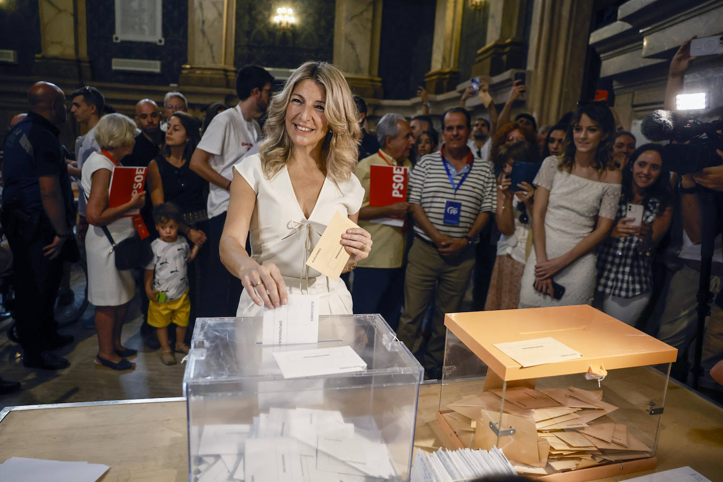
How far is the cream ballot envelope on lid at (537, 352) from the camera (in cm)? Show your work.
Endpoints: (493, 345), (582, 356)
Physical size ≈ 21.1 cm
Size in the image = sqrt((582 - 493)^2 + (356 - 345)^2) = 90 px
Focal length ≈ 480 px
Distance = focal length * physical size / size in the image = 480 * 21.1 / 90 = 112.5 cm
